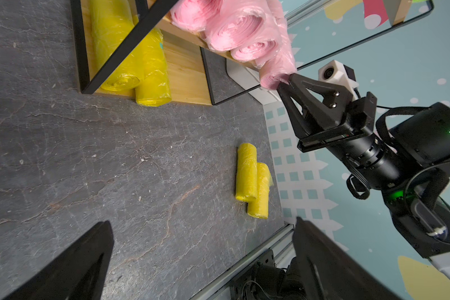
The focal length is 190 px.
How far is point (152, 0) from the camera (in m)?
0.14
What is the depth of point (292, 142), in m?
0.70
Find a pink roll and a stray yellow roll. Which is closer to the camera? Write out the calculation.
Pink roll: pixel (221, 32), depth ≈ 18.4 cm
Stray yellow roll: pixel (258, 206), depth ≈ 45.4 cm
Depths: 18.4 < 45.4
Answer: pink roll
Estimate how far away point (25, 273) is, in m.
0.18
